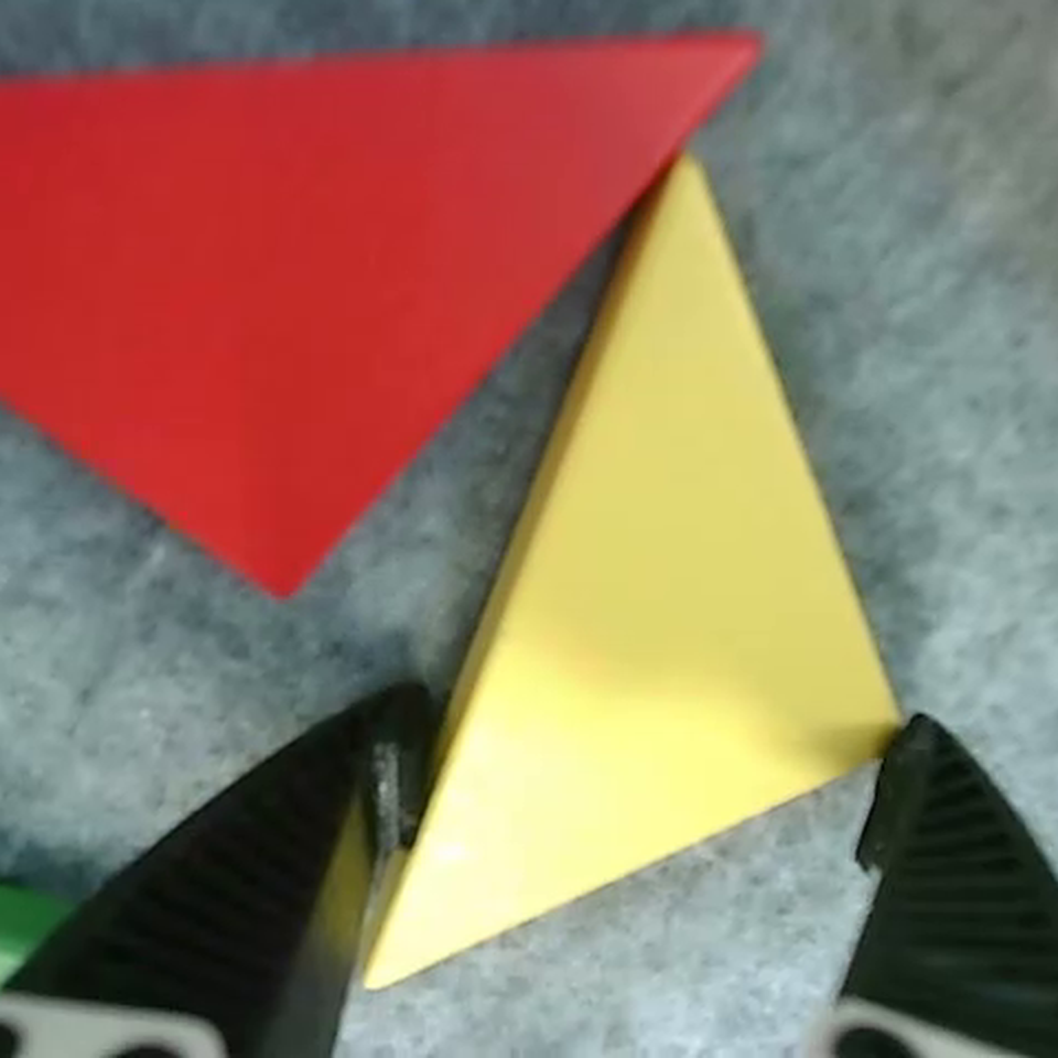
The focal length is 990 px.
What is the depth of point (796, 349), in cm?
8.0
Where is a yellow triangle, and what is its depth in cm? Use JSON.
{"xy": [675, 673], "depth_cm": 8.8}
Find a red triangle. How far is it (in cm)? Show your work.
Pixel: (234, 276)
Opposite edges: (247, 64), (282, 592)
Size in the image = √((282 − 247)² + (592 − 64)²) = 529 px
True size ≈ 3.9 cm
Distance = focal length × true size / size in the image = 990 × 3.9 / 529 = 7.3 cm
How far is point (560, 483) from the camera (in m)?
0.078
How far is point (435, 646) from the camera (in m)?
0.091
